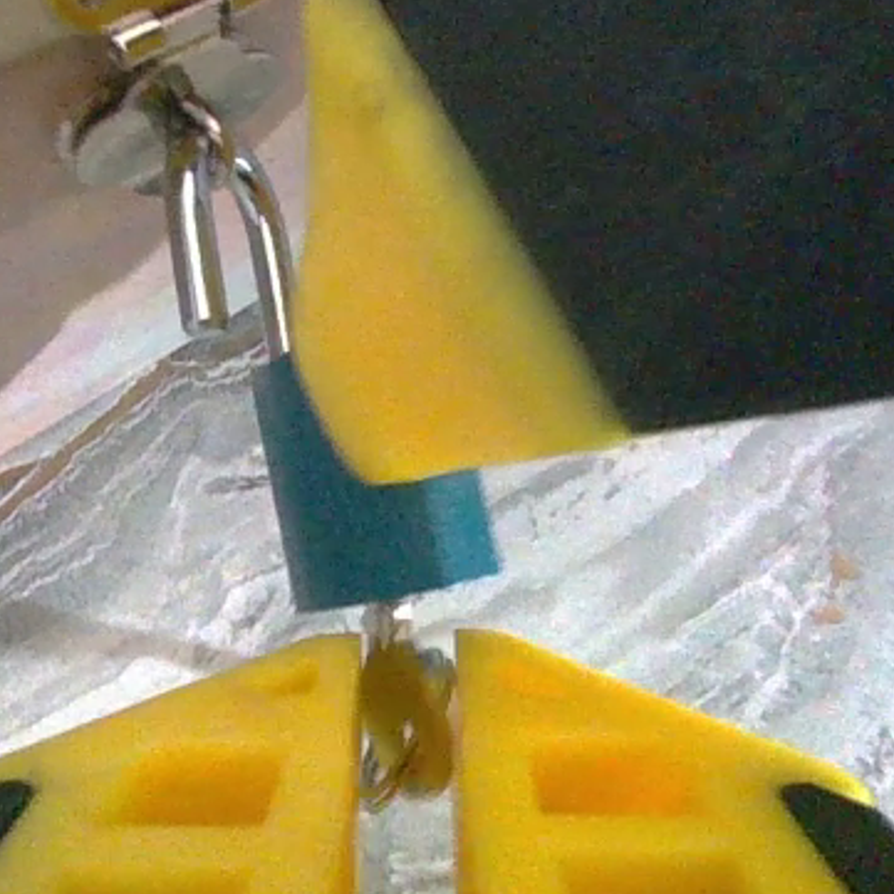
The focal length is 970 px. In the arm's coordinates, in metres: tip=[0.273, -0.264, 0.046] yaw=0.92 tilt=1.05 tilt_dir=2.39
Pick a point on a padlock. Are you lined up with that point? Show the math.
Padlock: at (365, 543)
Going straight down, the gripper lands at: (393, 682)
Error right in the picture: about -0.005 m
Error up in the picture: about 0.007 m
Picture right, in the arm's axes = (cos(yaw), sin(yaw)) = (cos(0.92), sin(0.92)) = (0.606, 0.796)
Picture up, in the arm's axes = (-sin(yaw), cos(yaw)) = (-0.796, 0.606)
Move = error right * picture right + error up * picture up = -0.005 * (0.606, 0.796) + 0.007 * (-0.796, 0.606) = (-0.009, 0.000) m
New position = tip + move = (0.273, -0.264) + (-0.009, 0.000) = (0.264, -0.264) m
Length of the move = sqrt((-0.009)^2 + 0.000^2) = 0.009 m
Lined up (within 0.02 m)? 0.009 < 0.02, so yes
